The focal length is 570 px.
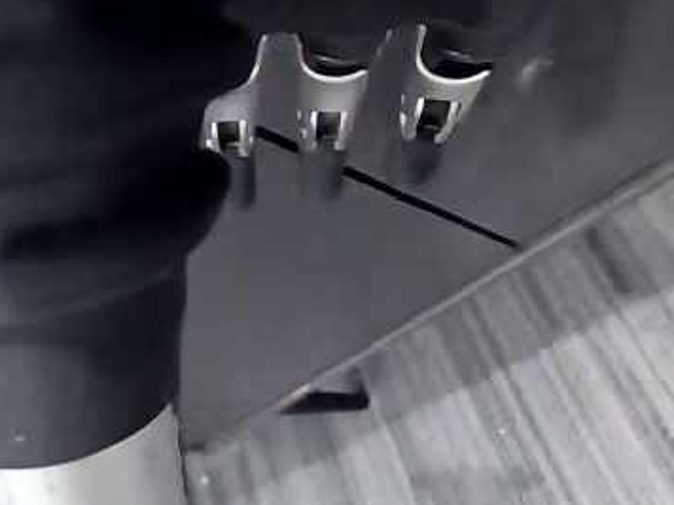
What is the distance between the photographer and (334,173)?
0.556ft

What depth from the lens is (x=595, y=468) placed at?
666 millimetres

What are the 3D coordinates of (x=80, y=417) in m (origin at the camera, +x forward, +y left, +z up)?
(0.057, 0.027, -0.018)

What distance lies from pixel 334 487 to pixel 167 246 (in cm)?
88.7

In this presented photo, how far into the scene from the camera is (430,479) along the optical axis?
0.78 meters

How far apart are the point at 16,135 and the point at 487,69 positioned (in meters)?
0.11

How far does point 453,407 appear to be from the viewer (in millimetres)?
783

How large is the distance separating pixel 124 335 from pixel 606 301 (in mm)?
713

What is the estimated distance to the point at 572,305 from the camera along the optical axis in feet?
2.35

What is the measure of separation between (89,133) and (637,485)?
723mm

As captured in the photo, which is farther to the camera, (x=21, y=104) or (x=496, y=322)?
(x=496, y=322)

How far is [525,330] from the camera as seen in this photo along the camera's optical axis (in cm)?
74.5

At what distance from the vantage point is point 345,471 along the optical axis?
0.86 m

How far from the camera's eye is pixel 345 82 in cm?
13.8

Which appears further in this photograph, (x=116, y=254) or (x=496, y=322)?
(x=496, y=322)

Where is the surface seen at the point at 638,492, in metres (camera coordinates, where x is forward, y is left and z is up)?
(0.636, -0.311, -0.253)

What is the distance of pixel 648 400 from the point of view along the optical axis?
0.65m

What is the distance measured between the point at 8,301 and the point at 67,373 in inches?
0.40

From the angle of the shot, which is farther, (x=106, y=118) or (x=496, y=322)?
(x=496, y=322)

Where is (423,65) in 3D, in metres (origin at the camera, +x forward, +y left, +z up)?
(0.126, -0.017, 0.038)

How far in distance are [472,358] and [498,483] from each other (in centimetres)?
15.8
